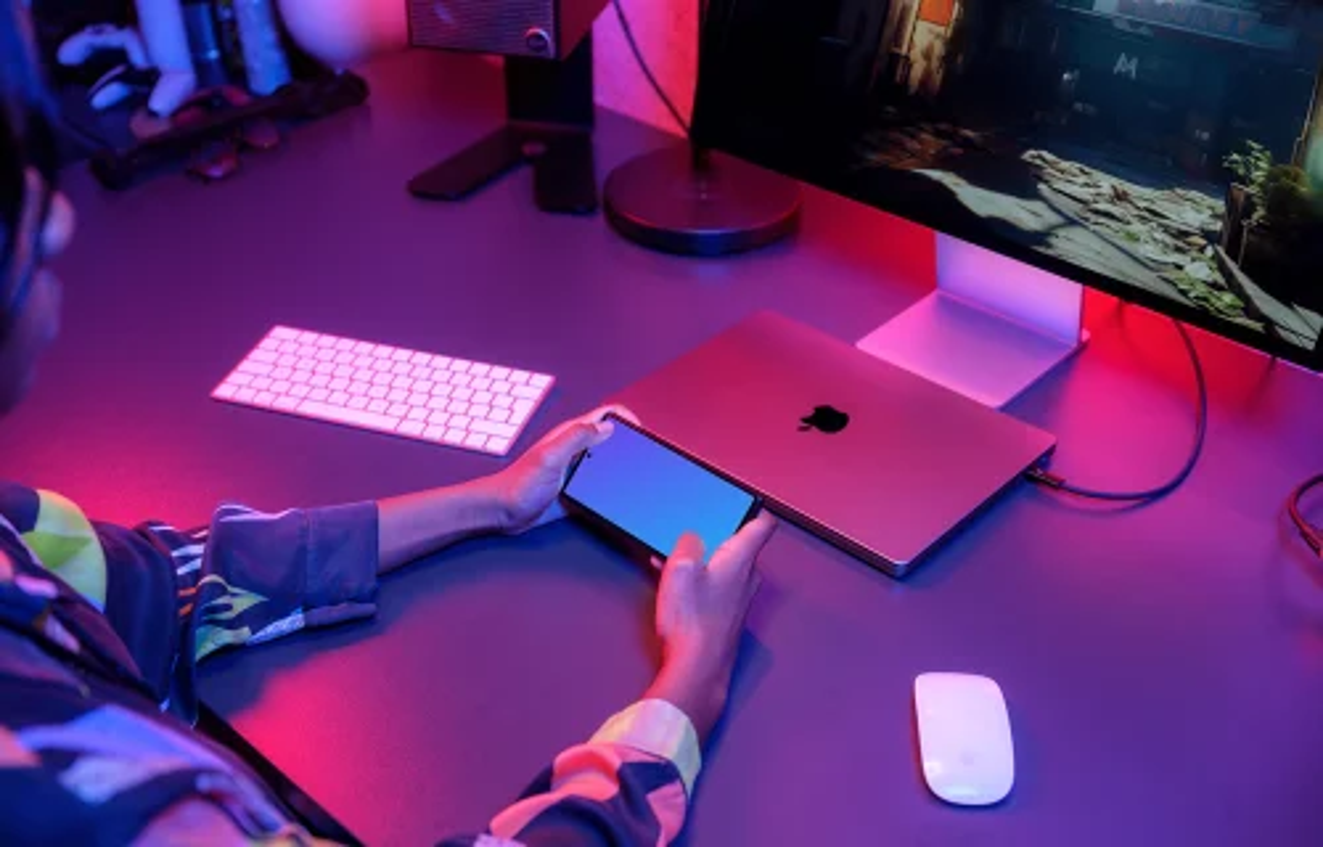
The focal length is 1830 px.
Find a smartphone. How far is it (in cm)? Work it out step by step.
Position in the image: (654, 493)
Endpoints: (570, 469), (750, 520)
Apparent size = √((750 − 570)² + (520 − 469)²) = 187 px
Physical size ≈ 14.1 cm
Depth = focal length × physical size / apparent size = 1830 × 14.1 / 187 = 138.0 cm
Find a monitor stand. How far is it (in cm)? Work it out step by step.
Position in the image: (985, 324)
Endpoints: (858, 345), (1083, 311)
Apparent size = √((1083 − 858)² + (345 − 311)²) = 228 px
Physical size ≈ 19.6 cm
Depth = focal length × physical size / apparent size = 1830 × 19.6 / 228 = 157.3 cm
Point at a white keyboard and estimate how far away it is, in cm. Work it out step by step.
Position in the image: (387, 390)
Endpoints: (231, 371), (535, 408)
Apparent size = √((535 − 231)² + (408 − 371)²) = 306 px
Physical size ≈ 25.7 cm
Depth = focal length × physical size / apparent size = 1830 × 25.7 / 306 = 153.7 cm
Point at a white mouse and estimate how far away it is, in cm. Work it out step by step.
Position in the image: (964, 737)
Endpoints: (943, 673), (985, 803)
Apparent size = √((985 − 943)² + (803 − 673)²) = 137 px
Physical size ≈ 9.2 cm
Depth = focal length × physical size / apparent size = 1830 × 9.2 / 137 = 122.9 cm
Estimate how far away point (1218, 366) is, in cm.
155.6
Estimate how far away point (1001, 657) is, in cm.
129.5
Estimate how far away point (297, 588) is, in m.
1.32
